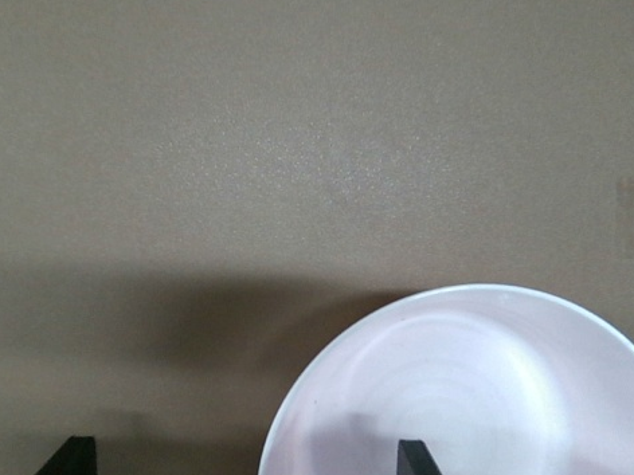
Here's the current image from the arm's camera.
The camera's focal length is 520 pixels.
the point at (187, 224) z-depth (cm) = 16.9
distance from camera to the point at (486, 244) (cm) = 17.5
dist the point at (324, 103) to the point at (486, 244) (cm) = 7.1
estimated depth of the point at (70, 176) (cm) = 16.6
depth reading for the point at (414, 199) (cm) = 17.3
3D dist the point at (187, 224) to the point at (442, 396) (cm) = 10.4
the point at (442, 396) camera depth (cm) = 17.8
